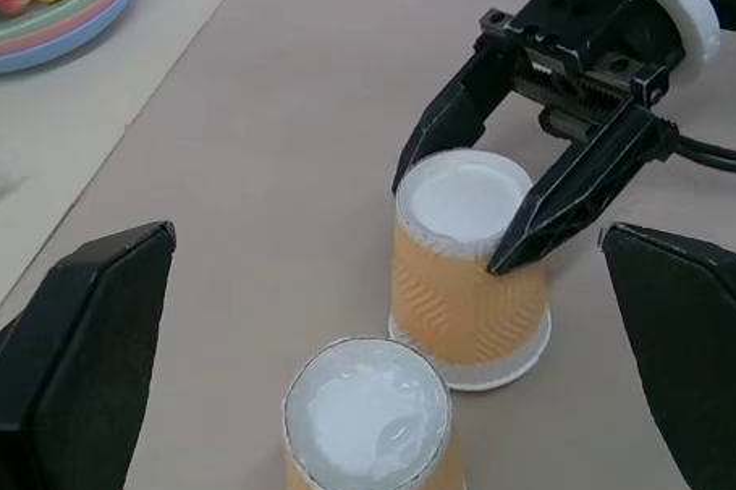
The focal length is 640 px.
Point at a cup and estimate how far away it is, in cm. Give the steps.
Location: (481, 324)
Opposite edges: (470, 151), (470, 390)
Apparent size = 390 − 151 = 239 px
Actual size ≈ 10.0 cm
Distance = focal length × actual size ÷ apparent size = 640 × 10.0 ÷ 239 = 26.8 cm
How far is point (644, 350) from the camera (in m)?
0.091
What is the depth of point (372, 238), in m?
0.331
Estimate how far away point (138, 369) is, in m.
0.085
